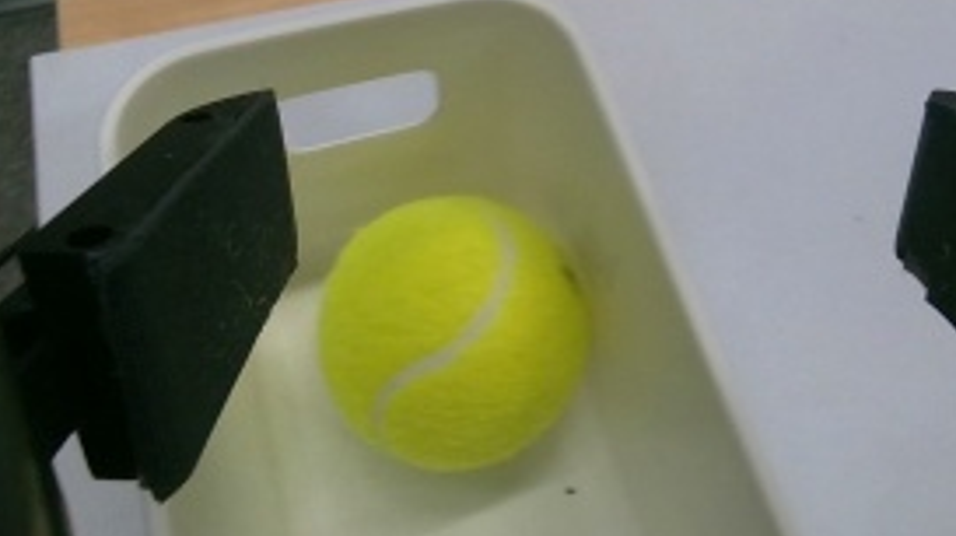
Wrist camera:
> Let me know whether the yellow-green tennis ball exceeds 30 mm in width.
Yes.
